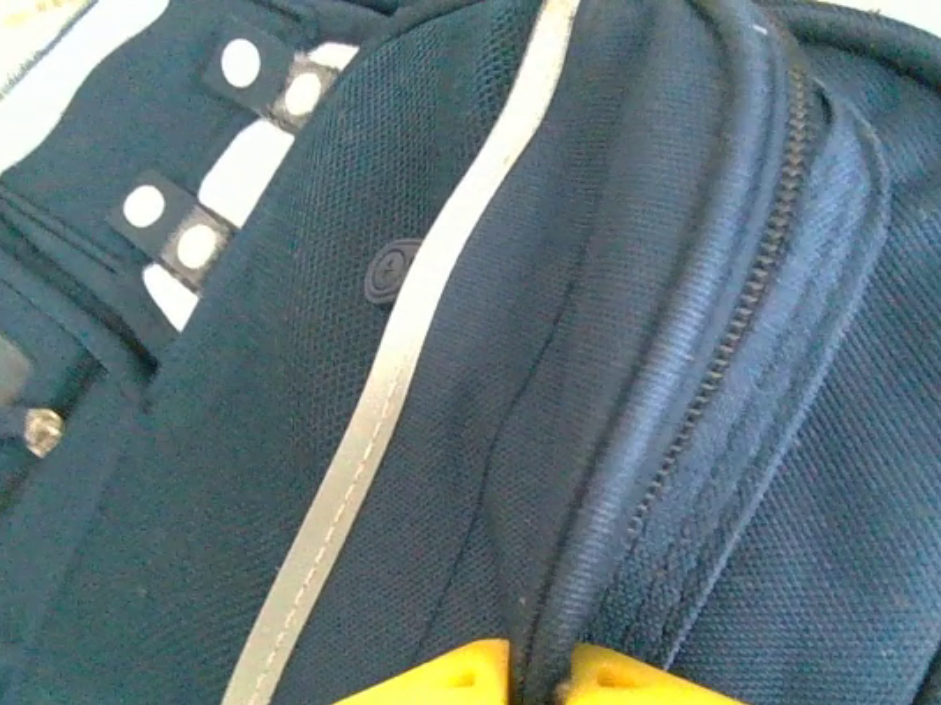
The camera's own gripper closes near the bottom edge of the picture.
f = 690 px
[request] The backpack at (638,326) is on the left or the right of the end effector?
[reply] Right.
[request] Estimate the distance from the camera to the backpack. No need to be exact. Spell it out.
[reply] Eighty-three millimetres.
